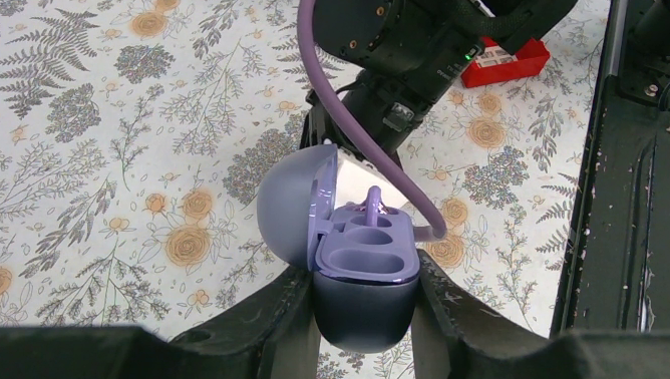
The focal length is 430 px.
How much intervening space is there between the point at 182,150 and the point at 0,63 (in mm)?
235

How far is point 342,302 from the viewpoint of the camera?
10.4cm

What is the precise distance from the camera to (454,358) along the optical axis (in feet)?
0.217

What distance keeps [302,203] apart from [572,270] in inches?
14.74

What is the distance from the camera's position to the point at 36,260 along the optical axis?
399 millimetres

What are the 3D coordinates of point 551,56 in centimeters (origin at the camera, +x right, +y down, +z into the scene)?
(26.9, -16.6, 51.8)

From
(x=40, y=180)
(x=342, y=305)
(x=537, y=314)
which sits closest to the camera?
(x=342, y=305)

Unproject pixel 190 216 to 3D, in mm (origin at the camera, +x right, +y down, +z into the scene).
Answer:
(-135, 25, 419)

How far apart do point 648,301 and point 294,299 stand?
41.9 cm

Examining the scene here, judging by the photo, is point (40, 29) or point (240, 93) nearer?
point (240, 93)

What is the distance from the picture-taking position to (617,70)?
1.660ft

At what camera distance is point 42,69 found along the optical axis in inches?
19.63

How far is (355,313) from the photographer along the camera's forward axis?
105 mm

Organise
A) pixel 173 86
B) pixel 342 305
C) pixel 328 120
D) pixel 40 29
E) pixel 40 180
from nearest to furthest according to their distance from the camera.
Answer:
pixel 342 305 < pixel 328 120 < pixel 40 180 < pixel 173 86 < pixel 40 29

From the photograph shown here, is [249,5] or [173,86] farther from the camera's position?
[249,5]

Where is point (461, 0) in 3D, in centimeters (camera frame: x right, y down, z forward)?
(7.2, -10.7, 24.1)

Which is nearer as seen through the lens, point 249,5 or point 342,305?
point 342,305

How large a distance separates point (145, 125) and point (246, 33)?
16.2cm

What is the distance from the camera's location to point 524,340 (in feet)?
0.229

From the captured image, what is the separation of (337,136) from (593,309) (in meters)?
0.287

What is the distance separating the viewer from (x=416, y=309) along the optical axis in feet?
0.386

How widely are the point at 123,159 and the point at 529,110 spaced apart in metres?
0.437

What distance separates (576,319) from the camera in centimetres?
37.0
